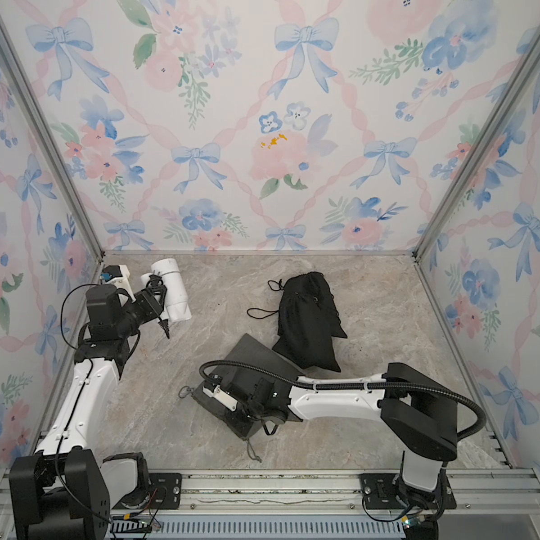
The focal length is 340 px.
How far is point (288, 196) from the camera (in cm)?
108.0
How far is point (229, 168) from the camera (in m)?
1.011
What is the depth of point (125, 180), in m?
1.035
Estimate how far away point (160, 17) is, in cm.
73.3
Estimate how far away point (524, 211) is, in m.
0.811
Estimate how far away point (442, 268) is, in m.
1.137
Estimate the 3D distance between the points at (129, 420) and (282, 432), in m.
0.389
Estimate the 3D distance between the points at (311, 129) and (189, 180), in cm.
38.4
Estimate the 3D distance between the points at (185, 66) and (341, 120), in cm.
42.3
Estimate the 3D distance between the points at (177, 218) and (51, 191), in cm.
37.9
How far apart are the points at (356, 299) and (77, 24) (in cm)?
103.2
